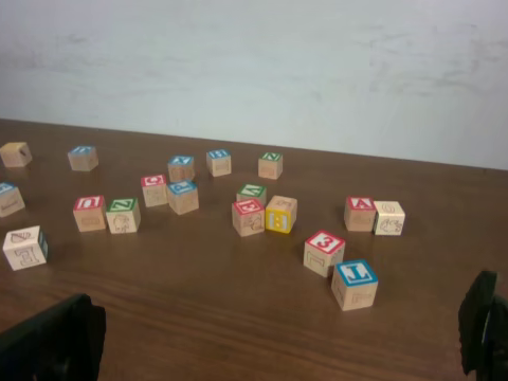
**After a 0.3 m push forward along its pointing axis, is the end effector still shy of the red-and-white cube seen at column 325, row 247?**
no

**How far do the fingertips need to slide left or right to match up with the red-and-white cube seen at column 325, row 247 in m? Positive means right.**
0.059

